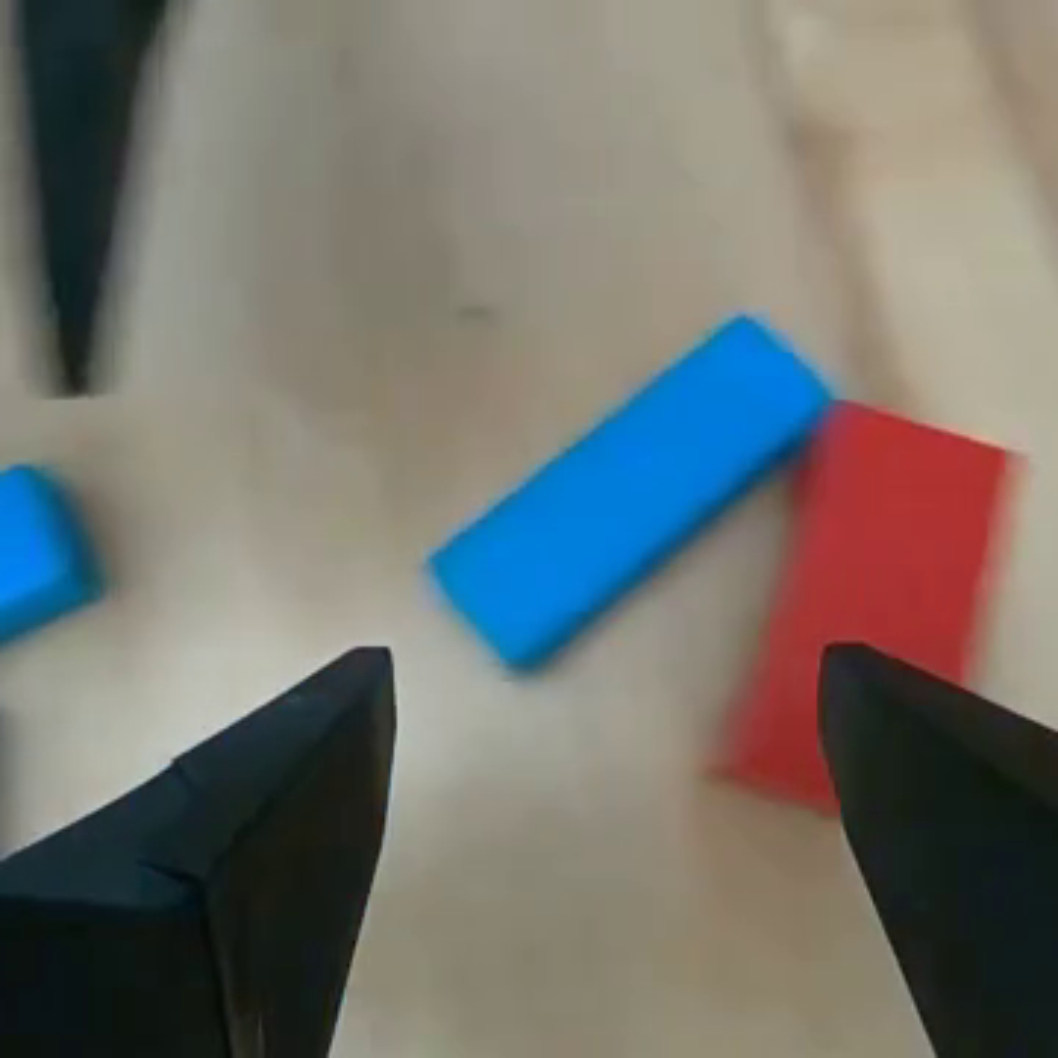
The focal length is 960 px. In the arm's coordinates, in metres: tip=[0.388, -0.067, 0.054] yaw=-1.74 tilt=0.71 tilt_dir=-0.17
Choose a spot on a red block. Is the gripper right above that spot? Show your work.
Red block: pixel (871, 601)
Going straight down, the gripper lands at: (581, 768)
Gap right in the picture ≈ 0.042 m
Gap up in the picture ≈ 0.019 m
Picture right, in the arm's axes = (cos(yaw), sin(yaw)) = (cos(-1.74), sin(-1.74)) = (-0.168, -0.986)
Picture up, in the arm's axes = (-sin(yaw), cos(yaw)) = (0.986, -0.168)
Move = gap right · picture right + gap up · picture up = 0.042 · (-0.168, -0.986) + 0.019 · (0.986, -0.168) = (0.012, -0.045) m
Target = tip + move = (0.388, -0.067) + (0.012, -0.045) = (0.400, -0.112) m
Length of the move = √(0.012² + (-0.045)²) = 0.047 m
Lined up (within 0.02 m)? 0.047 ≥ 0.02, so no
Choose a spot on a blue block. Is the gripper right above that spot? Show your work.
Blue block: pixel (630, 489)
Going straight down, the gripper lands at: (581, 768)
Gap right in the picture ≈ 0.009 m
Gap up in the picture ≈ 0.044 m
Picture right, in the arm's axes = (cos(yaw), sin(yaw)) = (cos(-1.74), sin(-1.74)) = (-0.168, -0.986)
Picture up, in the arm's axes = (-sin(yaw), cos(yaw)) = (0.986, -0.168)
Move = gap right · picture right + gap up · picture up = 0.009 · (-0.168, -0.986) + 0.044 · (0.986, -0.168) = (0.042, -0.016) m
Target = tip + move = (0.388, -0.067) + (0.042, -0.016) = (0.430, -0.083) m
Length of the move = √(0.042² + (-0.016)²) = 0.045 m
Lined up (within 0.02 m)? 0.045 ≥ 0.02, so no
